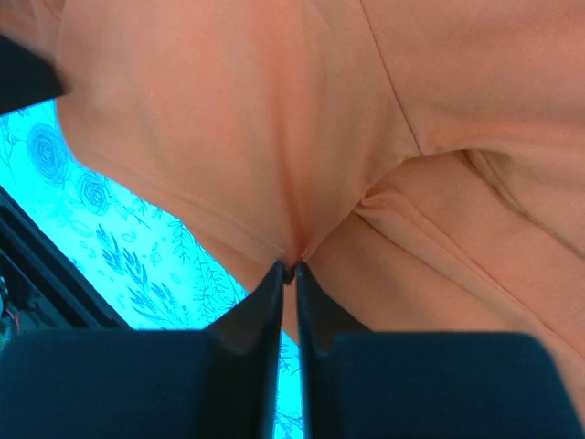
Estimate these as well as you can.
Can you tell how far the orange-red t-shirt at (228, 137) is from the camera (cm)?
about 15.1 cm
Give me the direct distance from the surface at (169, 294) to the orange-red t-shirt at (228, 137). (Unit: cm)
about 11.2 cm
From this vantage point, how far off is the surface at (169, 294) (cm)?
about 21.5 cm
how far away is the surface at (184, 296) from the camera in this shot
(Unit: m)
about 0.210 m
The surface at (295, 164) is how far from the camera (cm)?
about 14.8 cm
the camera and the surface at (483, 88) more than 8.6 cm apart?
yes
